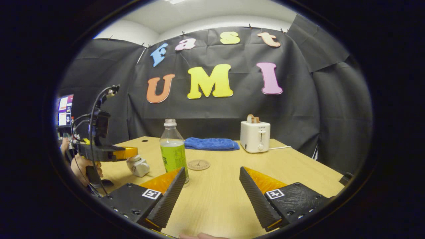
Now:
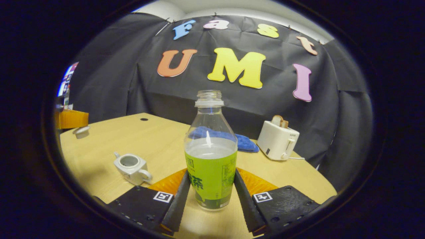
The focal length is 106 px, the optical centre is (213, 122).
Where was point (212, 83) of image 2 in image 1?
[192, 101]
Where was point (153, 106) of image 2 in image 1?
[150, 129]
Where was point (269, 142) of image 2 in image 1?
[244, 138]
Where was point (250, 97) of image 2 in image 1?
[224, 105]
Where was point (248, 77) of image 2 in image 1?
[219, 89]
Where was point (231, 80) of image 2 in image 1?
[206, 95]
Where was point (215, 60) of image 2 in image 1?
[190, 80]
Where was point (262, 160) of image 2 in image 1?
[244, 155]
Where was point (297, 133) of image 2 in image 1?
[267, 125]
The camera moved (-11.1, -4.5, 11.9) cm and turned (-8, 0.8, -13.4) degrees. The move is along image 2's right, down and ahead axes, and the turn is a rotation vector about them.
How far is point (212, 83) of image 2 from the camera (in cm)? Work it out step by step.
Same point in image 1: (192, 101)
Lens distortion: too large to triangulate
Depth ≈ 66.0 cm
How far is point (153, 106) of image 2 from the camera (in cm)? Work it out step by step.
Same point in image 1: (150, 129)
Lens distortion: too large to triangulate
Depth ≈ 78.7 cm
